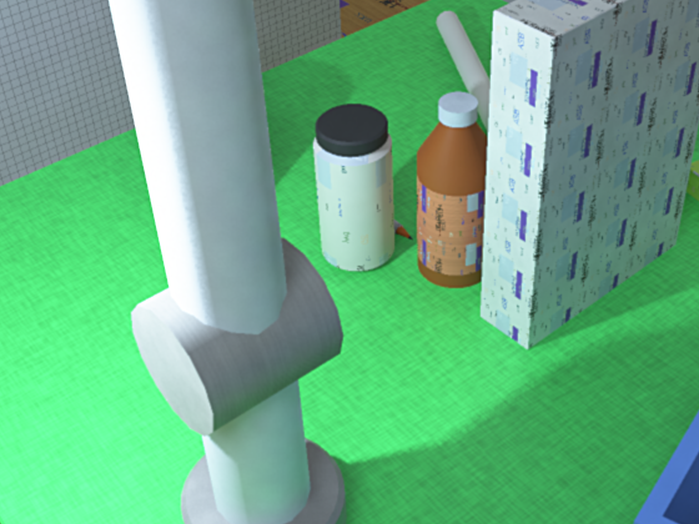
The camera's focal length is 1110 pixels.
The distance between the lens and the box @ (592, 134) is 31.0 inches.
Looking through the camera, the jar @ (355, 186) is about 35.3 inches away.
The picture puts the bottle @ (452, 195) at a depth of 34.5 inches.
